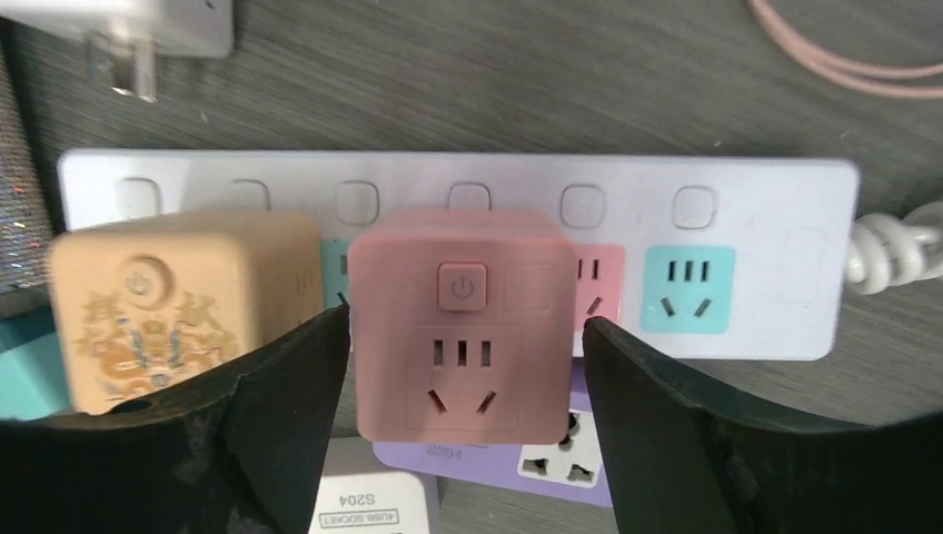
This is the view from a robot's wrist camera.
fingertips—the white plastic power strip seen at (764,206) distance? A rough figure will do. 0.12m
how much further forward from the gripper tips to the plug seen at (129,30)
A rough figure will do. 0.08m
What left-right shift would put the TCP in line with the plug seen at (129,30)? A rough figure will do. Left 0.11m
How far must the fingertips go to be at the pink cube socket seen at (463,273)? A rough figure will do. 0.03m
